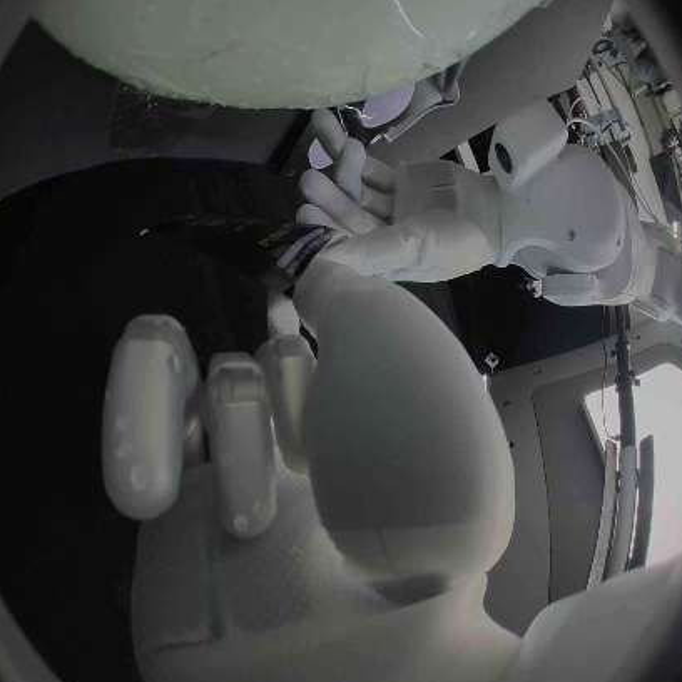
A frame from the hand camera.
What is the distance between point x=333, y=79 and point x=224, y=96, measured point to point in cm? 2.8cm
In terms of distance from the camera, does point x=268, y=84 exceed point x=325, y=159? no
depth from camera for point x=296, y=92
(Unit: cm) 4.3cm
